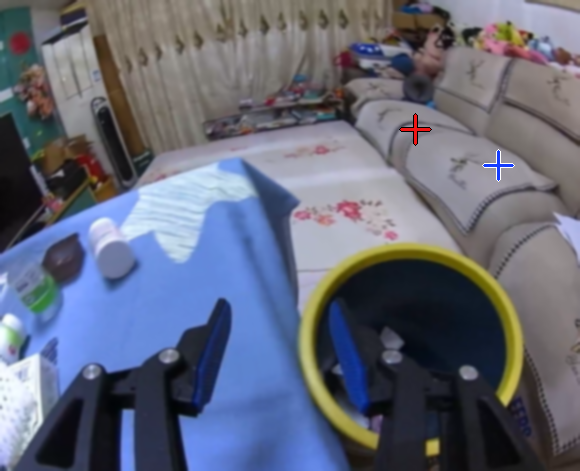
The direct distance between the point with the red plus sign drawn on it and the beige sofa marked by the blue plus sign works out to 52.4 cm.
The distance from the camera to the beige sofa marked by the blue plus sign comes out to 80.5 cm.
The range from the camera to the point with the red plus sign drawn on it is 121.4 cm.
